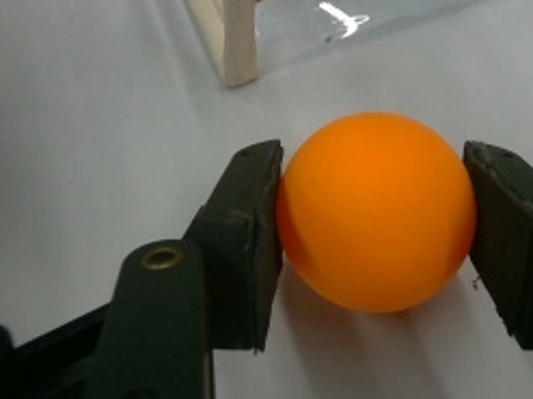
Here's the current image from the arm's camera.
1. Ignore everything else; how wide is the orange ball (centimetres)? No need to be exact. Write numbers in words.
three centimetres
2. What depth would a depth sensor at the camera report for the orange ball (centimetres)? No need to be exact. Write numbers in words.
seven centimetres
